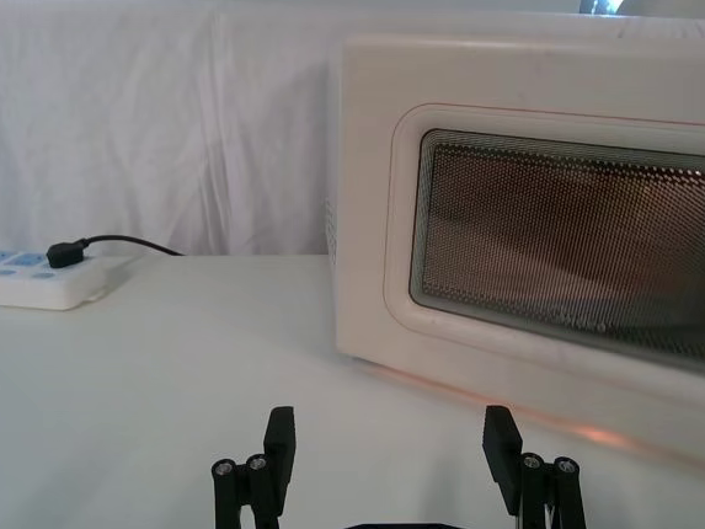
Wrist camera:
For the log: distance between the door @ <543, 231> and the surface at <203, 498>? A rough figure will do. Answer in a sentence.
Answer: My estimate is 0.25 m.
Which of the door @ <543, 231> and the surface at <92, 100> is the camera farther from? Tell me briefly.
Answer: The surface at <92, 100>, I'd say.
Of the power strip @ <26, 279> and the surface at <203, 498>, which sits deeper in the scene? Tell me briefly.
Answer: The power strip @ <26, 279>, by depth.
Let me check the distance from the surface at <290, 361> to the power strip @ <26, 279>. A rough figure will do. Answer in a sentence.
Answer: That's roughly 0.28 m.
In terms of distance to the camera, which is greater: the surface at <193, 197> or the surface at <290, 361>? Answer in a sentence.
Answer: The surface at <193, 197>, it's more distant.
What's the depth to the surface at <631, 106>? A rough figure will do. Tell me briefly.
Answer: Somewhere near 0.25 m.
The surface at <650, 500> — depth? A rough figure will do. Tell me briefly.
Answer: Maybe 0.28 m.
